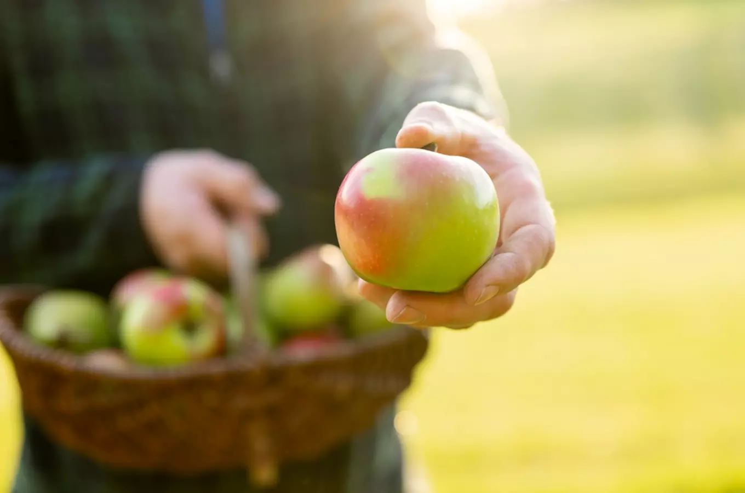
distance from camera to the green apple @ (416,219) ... 21.5 in.
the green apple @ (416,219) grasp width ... 3.1 in.
